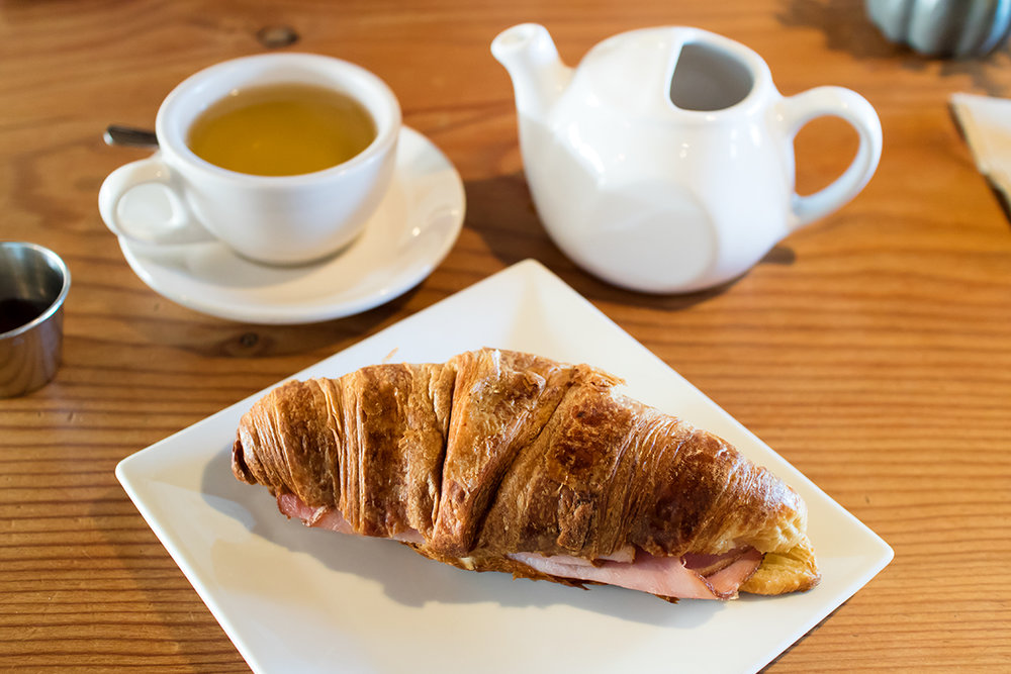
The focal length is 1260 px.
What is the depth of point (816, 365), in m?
0.499
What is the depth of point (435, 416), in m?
0.413
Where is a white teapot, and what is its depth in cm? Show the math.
Position in the image: (670, 154)
Edges: (519, 123), (858, 190)
Apparent size = sqrt((858 - 519)^2 + (190 - 123)^2) = 346 px
Real size ≈ 13.3 cm
Distance from the camera = focal length * real size / apparent size = 1260 * 13.3 / 346 = 48.4 cm
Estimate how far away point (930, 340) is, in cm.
51.3
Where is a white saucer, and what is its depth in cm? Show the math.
Position in the image: (323, 282)
Edges: (156, 291), (462, 215)
Apparent size = sqrt((462 - 156)^2 + (291 - 215)^2) = 315 px
Real size ≈ 12.6 cm
Distance from the camera = focal length * real size / apparent size = 1260 * 12.6 / 315 = 50.4 cm
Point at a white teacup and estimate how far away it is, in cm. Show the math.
Position in the image: (250, 196)
Edges: (98, 204), (395, 141)
Apparent size = sqrt((395 - 98)^2 + (204 - 141)^2) = 304 px
Real size ≈ 11.7 cm
Distance from the camera = focal length * real size / apparent size = 1260 * 11.7 / 304 = 48.5 cm
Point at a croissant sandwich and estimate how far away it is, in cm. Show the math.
Position in the image: (527, 478)
Edges: (244, 417), (806, 535)
Apparent size = sqrt((806 - 244)^2 + (535 - 417)^2) = 574 px
Real size ≈ 18.5 cm
Distance from the camera = focal length * real size / apparent size = 1260 * 18.5 / 574 = 40.6 cm
